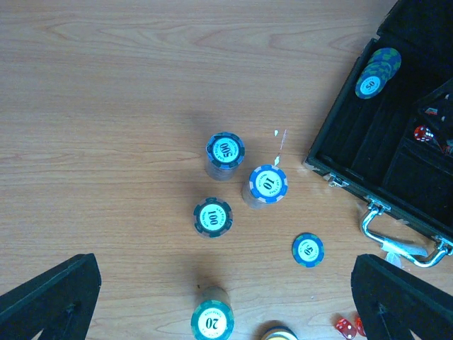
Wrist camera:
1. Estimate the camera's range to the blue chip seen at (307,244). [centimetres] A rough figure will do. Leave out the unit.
34
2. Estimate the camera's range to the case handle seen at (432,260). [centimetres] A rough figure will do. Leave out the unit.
33
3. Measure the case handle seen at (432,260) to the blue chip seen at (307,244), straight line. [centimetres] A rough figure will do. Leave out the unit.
15
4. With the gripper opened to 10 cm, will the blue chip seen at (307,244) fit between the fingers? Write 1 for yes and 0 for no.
1
